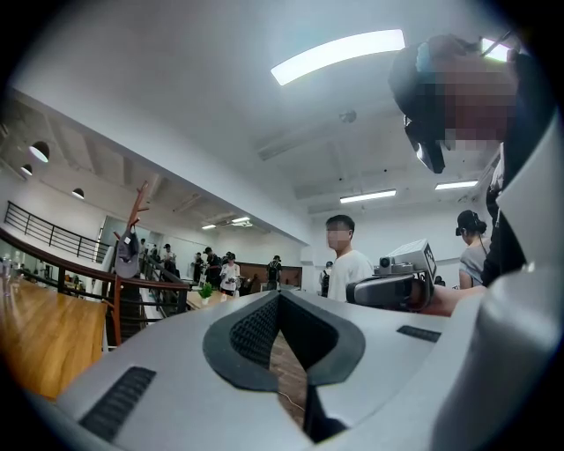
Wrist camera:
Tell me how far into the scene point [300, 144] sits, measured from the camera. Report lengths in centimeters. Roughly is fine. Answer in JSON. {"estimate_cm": 186}
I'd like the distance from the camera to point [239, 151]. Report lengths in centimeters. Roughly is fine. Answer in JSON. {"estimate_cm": 181}
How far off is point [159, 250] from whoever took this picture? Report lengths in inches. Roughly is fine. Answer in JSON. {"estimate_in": 164}
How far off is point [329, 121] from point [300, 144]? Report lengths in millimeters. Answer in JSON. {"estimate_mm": 534}
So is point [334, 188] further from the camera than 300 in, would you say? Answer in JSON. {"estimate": false}
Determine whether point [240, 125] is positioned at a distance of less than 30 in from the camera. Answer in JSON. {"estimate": false}
